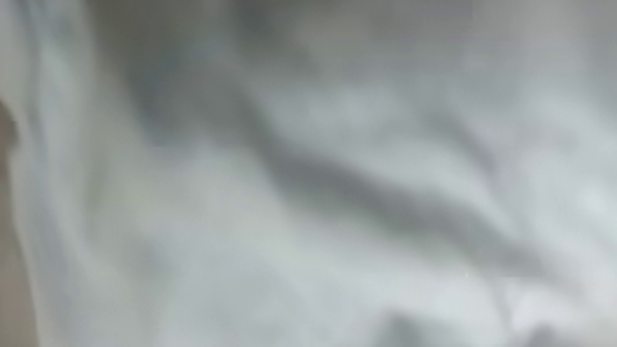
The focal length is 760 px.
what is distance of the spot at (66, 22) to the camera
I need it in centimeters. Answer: 12.3 cm
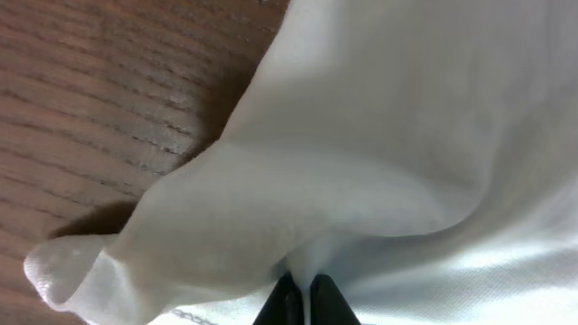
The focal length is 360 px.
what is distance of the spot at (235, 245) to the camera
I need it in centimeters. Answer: 8.9 cm
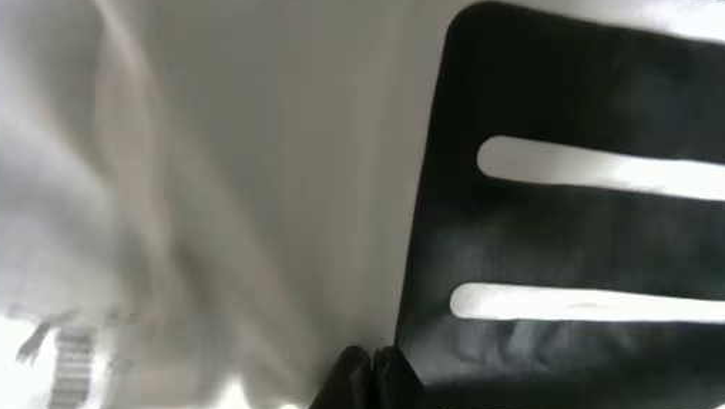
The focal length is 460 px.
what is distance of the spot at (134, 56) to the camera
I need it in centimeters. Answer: 7.7 cm
